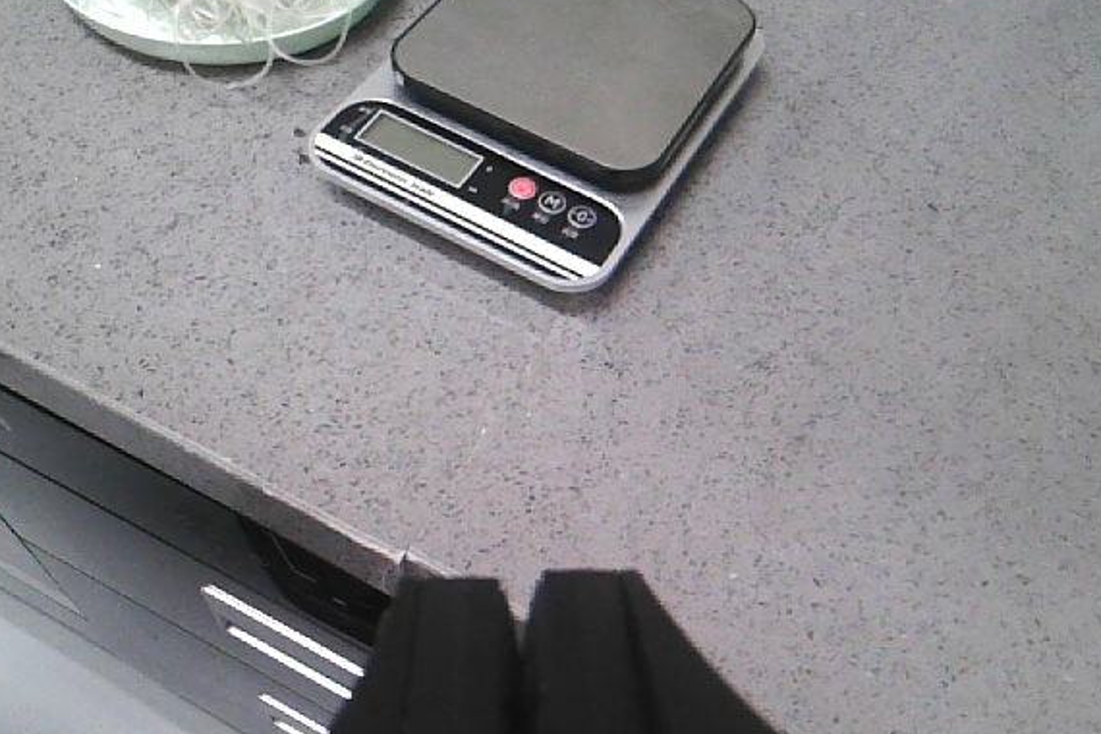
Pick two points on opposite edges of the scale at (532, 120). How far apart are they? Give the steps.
Real size ≈ 14.1 cm
Edge pixels: (424, 14), (673, 184)
Apparent size = √((673 − 424)² + (184 − 14)²) = 301 px
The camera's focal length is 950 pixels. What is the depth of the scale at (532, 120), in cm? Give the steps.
Depth = focal length × real size / apparent size = 950 × 14.1 / 301 = 44.5 cm
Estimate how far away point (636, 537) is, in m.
0.346
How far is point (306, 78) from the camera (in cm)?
47.0
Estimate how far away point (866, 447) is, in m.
0.374
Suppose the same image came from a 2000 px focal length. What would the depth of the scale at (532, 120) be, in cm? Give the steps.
Depth = focal length × real size / apparent size = 2000 × 14.1 / 301 = 93.7 cm
